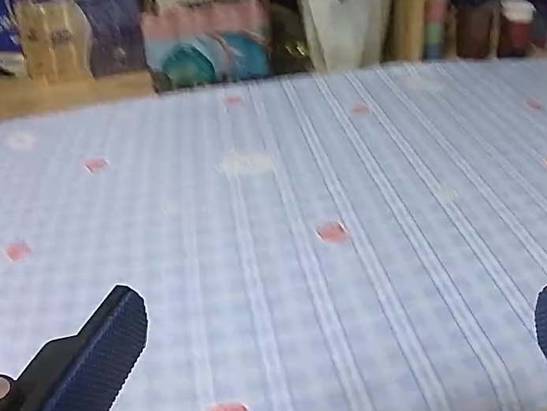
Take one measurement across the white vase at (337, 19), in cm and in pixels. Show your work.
True size: about 14.4 cm
Edge pixels: (303, 21), (388, 17)
Apparent size = sqrt((388 - 303)^2 + (21 - 17)^2) = 85 px
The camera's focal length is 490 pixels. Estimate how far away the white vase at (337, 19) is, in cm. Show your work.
Distance from the camera = focal length * true size / apparent size = 490 * 14.4 / 85 = 83.0 cm
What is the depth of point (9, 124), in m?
0.642
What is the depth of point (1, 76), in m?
0.891
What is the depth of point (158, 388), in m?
0.299
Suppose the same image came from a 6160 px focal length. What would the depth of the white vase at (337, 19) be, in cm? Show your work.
Distance from the camera = focal length * true size / apparent size = 6160 * 14.4 / 85 = 1043.6 cm
